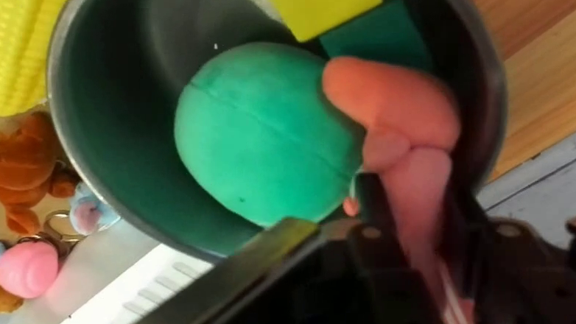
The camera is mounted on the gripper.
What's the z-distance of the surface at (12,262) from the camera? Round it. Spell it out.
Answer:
Forty-three centimetres.
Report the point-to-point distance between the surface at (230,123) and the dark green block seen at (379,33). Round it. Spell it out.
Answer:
Six centimetres.
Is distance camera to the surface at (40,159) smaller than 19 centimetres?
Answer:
No.
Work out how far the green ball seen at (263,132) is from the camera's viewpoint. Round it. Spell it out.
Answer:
Seventeen centimetres.
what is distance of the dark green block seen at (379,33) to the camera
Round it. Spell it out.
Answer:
Eighteen centimetres.
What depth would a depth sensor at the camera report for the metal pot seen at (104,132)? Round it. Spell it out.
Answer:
Eighteen centimetres.
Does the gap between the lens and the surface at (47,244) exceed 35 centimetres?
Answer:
Yes.
